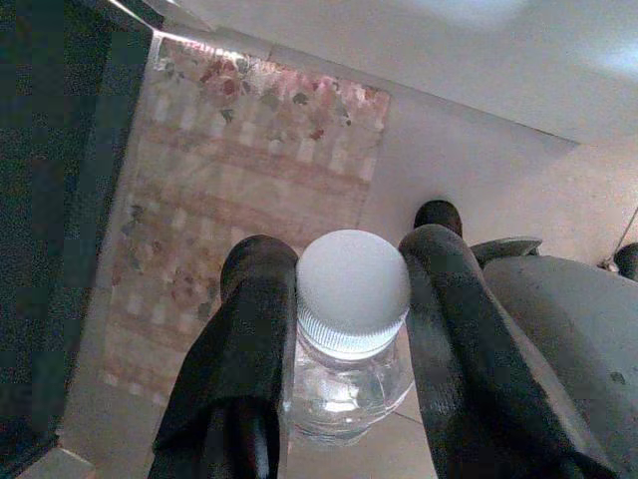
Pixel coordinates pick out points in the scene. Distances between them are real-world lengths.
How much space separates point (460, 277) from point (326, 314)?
30 mm

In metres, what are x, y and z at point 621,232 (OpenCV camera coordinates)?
(0.438, -0.010, 0.592)

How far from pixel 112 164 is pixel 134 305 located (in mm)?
261

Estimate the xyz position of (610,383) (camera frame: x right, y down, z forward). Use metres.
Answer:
(0.094, 0.048, 0.132)

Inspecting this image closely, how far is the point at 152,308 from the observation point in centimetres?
75.0

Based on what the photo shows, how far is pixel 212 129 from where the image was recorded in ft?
2.224

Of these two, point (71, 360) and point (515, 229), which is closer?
point (515, 229)

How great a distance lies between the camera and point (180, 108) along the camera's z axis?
682 mm

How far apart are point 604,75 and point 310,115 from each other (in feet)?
1.329

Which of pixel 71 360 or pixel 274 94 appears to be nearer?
pixel 274 94

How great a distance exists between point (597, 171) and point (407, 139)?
27.7 cm

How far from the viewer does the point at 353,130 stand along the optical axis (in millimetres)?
639

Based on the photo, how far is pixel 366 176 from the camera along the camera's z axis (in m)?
0.646

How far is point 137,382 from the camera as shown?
78.1 centimetres

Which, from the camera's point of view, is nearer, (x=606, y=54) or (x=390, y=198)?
(x=606, y=54)

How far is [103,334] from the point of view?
30.66 inches

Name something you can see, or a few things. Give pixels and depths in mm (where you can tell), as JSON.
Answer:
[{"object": "patterned rug", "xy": [215, 210], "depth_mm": 698}, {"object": "clear water bottle", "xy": [351, 333]}]

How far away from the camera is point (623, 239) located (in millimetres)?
591
